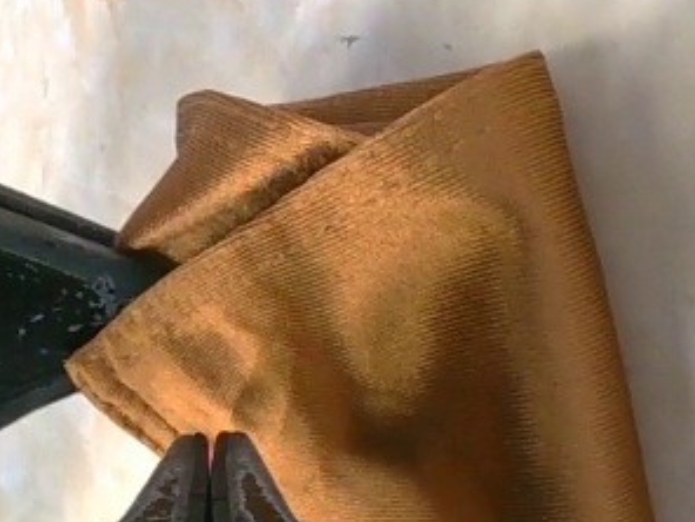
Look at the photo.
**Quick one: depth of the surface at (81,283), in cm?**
about 14.9 centimeters

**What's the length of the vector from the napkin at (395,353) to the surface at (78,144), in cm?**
about 15.4 centimeters

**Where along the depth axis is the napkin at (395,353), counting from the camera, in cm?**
about 13.4 centimeters

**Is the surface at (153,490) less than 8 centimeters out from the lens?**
no

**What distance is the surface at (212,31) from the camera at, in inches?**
about 8.0 inches

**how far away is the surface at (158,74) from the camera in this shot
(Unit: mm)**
about 223 millimeters

